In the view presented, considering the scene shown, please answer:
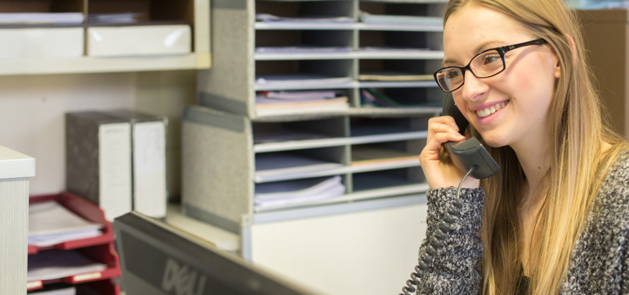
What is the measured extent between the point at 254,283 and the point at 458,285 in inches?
25.5

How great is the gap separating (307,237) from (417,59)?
507 millimetres

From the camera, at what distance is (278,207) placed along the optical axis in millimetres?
1548

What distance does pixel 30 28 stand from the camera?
146 cm

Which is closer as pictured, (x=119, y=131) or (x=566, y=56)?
(x=566, y=56)

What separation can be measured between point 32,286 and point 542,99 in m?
0.95

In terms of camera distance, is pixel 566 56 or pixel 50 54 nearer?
pixel 566 56

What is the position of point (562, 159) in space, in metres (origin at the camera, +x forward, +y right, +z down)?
(1.00, 0.34, 0.02)

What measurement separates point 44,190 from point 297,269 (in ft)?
2.01

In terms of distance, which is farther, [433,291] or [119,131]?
[119,131]

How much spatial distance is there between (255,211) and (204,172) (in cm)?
21

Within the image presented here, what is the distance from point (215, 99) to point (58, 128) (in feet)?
1.23

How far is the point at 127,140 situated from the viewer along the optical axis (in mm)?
1564

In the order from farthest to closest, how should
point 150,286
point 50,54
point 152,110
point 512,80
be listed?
point 152,110, point 50,54, point 512,80, point 150,286

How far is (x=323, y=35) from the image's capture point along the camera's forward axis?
1.70 metres

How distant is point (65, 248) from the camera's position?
1420mm

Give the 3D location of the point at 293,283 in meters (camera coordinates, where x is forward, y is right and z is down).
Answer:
(0.45, -0.01, 0.08)

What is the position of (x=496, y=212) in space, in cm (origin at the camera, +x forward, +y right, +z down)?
(116, 29, 10)

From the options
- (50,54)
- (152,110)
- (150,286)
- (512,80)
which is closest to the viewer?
(150,286)

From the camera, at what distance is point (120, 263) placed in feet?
2.19

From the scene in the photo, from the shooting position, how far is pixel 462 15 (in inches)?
40.6

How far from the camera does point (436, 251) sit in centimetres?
106

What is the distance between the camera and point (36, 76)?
1688mm
